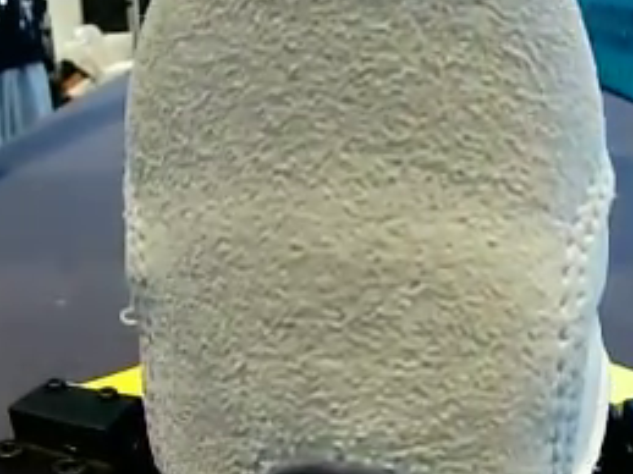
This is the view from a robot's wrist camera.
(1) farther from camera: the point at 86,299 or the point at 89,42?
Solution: The point at 89,42.
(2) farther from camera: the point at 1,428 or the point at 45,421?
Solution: The point at 1,428.
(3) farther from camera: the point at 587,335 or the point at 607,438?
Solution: The point at 607,438.
